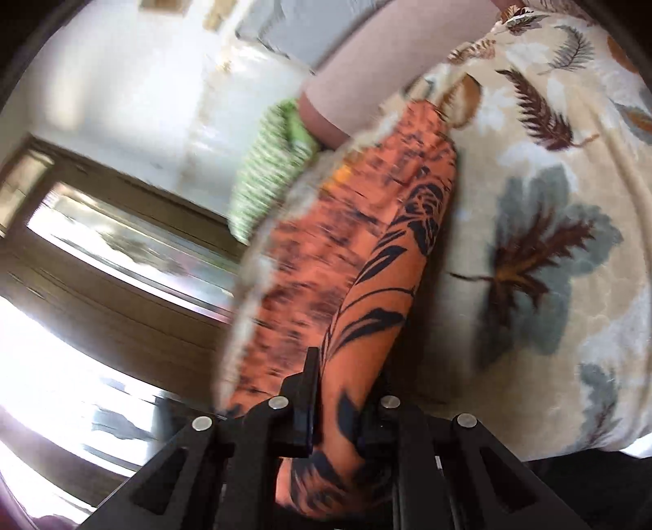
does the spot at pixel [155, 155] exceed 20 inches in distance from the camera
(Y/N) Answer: Y
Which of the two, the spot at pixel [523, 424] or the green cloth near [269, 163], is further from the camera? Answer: It would be the green cloth near [269, 163].
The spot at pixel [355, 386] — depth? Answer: Roughly 3.2 inches from the viewpoint.
